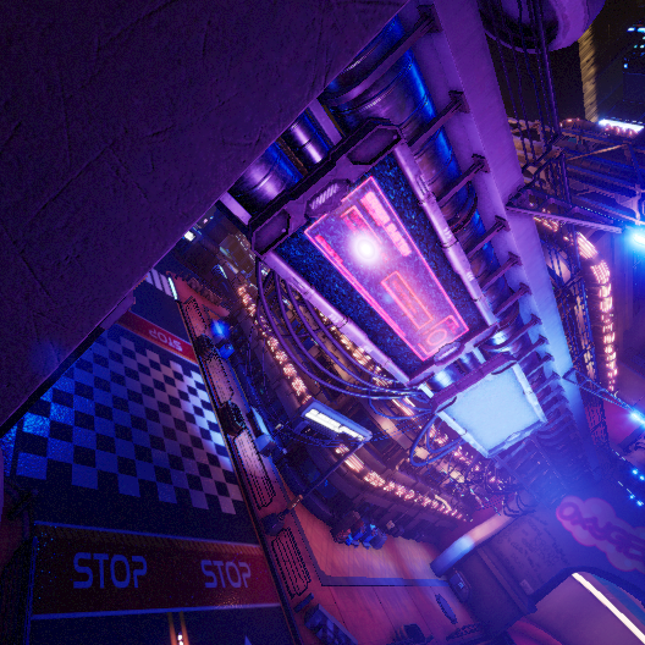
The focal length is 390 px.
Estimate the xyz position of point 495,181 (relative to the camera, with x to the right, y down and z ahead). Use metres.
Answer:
(3.68, -3.02, 8.32)

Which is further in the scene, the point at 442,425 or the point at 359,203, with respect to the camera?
the point at 442,425

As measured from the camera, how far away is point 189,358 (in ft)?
93.2

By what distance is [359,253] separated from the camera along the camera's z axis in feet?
25.2

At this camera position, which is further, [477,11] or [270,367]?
[270,367]

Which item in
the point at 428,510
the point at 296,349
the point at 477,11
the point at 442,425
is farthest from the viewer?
the point at 428,510

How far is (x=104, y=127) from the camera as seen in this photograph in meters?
3.83

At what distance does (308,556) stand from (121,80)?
22984mm

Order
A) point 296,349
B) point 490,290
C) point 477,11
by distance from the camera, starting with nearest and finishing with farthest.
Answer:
point 477,11 < point 490,290 < point 296,349

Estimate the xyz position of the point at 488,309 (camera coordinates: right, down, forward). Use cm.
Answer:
(425, -34, 1013)

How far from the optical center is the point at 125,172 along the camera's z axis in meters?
4.13

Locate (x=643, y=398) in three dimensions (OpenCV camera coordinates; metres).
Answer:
(29.04, 6.87, 36.13)

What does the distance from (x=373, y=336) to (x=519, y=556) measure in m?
35.6

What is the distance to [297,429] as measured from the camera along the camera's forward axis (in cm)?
1642

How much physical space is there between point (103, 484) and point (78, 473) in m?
0.98

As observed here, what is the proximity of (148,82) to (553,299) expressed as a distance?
12.6 m

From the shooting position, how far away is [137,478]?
52.9 ft

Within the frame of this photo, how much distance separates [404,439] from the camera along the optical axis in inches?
962

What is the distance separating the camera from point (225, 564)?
16.4 meters

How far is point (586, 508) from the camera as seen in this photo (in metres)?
33.6

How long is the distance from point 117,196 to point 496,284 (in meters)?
9.93

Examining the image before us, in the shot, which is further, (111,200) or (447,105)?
(447,105)

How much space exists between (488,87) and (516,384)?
33.9ft
